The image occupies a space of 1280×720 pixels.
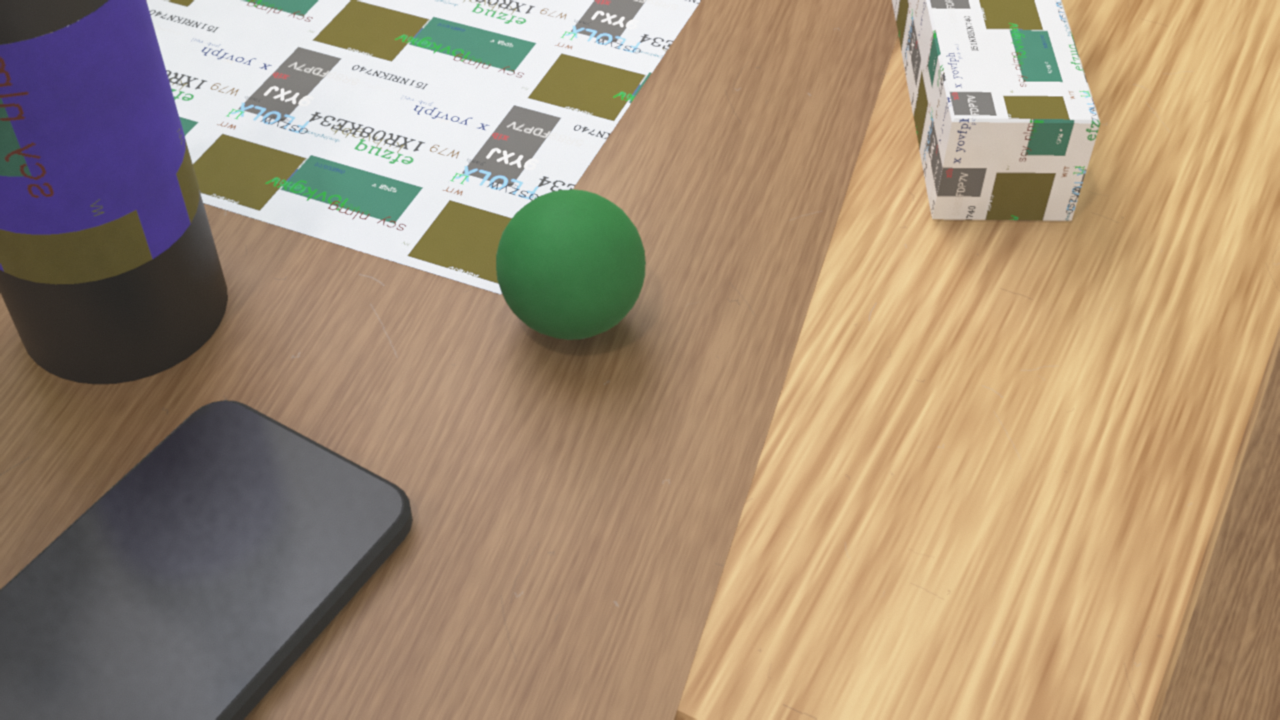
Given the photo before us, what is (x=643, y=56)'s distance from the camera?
524mm

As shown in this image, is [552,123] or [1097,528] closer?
[1097,528]

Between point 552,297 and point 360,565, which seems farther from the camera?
point 552,297

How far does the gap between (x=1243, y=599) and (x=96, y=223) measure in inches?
51.78

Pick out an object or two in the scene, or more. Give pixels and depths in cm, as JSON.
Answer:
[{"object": "ball", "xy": [570, 264], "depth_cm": 40.0}]

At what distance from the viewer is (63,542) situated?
0.371 metres

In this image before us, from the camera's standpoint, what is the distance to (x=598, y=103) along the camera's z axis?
506 mm

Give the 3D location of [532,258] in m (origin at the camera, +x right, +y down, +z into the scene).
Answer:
(-0.029, -0.028, 0.402)

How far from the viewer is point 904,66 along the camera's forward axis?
0.519 meters

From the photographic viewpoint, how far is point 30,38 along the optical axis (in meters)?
0.335

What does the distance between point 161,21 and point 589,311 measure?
0.234 metres

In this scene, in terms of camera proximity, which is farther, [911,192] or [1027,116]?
[911,192]

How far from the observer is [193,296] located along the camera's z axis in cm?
41.6

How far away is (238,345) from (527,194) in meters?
0.104

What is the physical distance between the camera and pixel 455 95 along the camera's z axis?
0.508 metres

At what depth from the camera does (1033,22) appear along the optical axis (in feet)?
1.543

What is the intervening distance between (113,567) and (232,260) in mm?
119

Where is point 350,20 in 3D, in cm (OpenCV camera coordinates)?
(-10.6, -12.4, 53.8)
